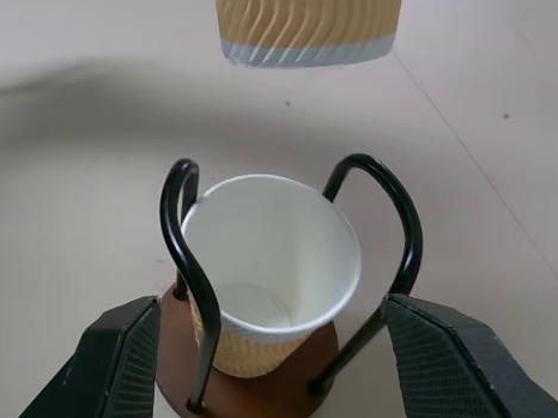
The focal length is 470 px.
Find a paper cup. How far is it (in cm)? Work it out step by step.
Pixel: (289, 20)
Edges: (218, 20), (398, 20)
Size in the image = 398 - 218 = 180 px
Real size ~ 5.5 cm
Depth = focal length * real size / size in the image = 470 * 5.5 / 180 = 14.4 cm
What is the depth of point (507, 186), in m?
0.359
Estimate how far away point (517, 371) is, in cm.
6.9
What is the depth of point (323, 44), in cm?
13.9
